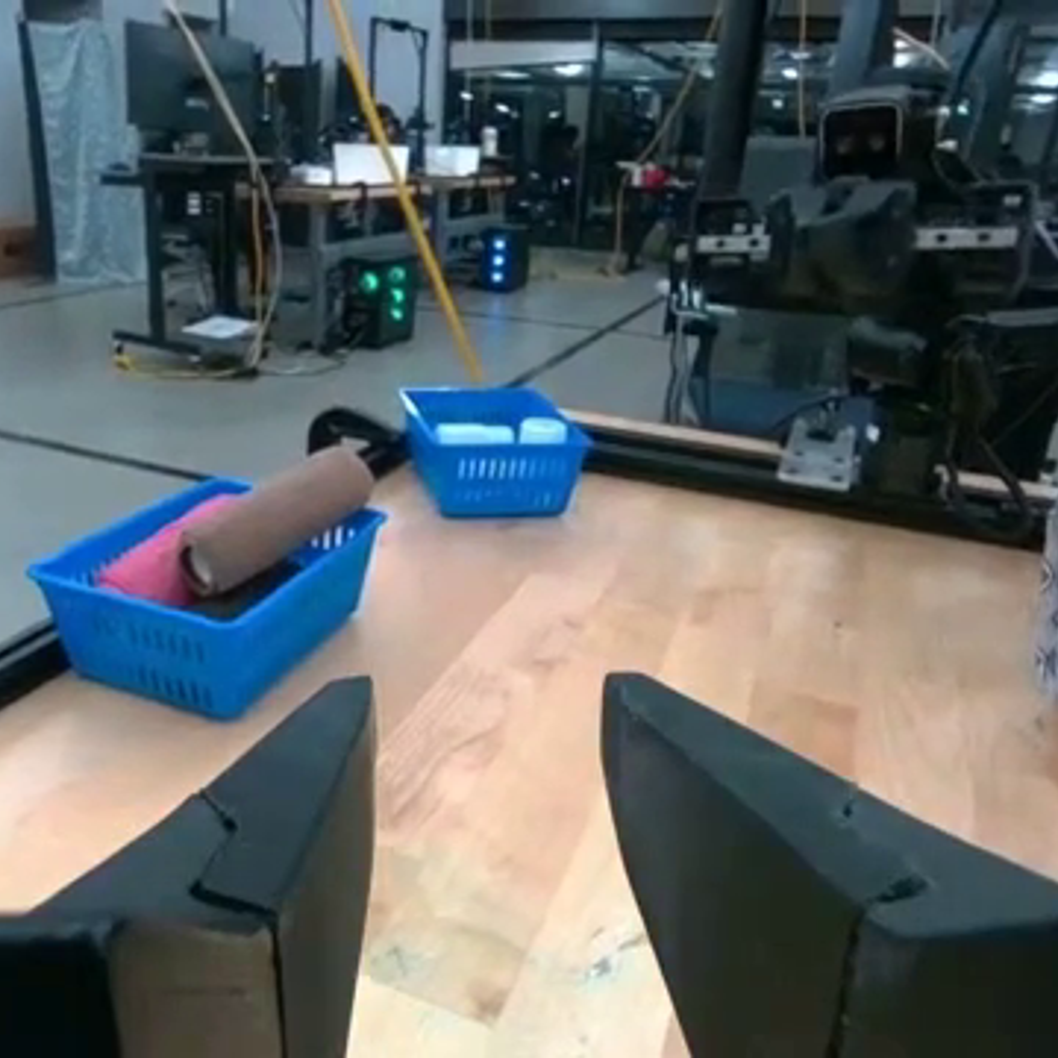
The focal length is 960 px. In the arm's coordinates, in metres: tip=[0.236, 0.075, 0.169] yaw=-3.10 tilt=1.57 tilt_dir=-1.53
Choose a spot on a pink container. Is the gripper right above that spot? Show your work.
Pink container: at (145, 559)
Where the gripper would land: below the image
Offset right in the image ≈ -0.130 m
Offset up in the image ≈ 0.327 m
Image right, in the arm's axes = (cos(yaw), sin(yaw)) = (cos(-3.10), sin(-3.10)) = (-0.999, -0.042)
Image up, in the arm's axes = (-sin(yaw), cos(yaw)) = (0.042, -0.999)
Move = offset right * image right + offset up * image up = -0.130 * (-0.999, -0.042) + 0.327 * (0.042, -0.999) = (0.144, -0.321) m
Goal = tip + move = (0.236, 0.075) + (0.144, -0.321) = (0.380, -0.246) m
Distance to move = sqrt(0.144^2 + (-0.321)^2) = 0.352 m
Lined up (within 0.02 m)? 0.352 >= 0.02, so no
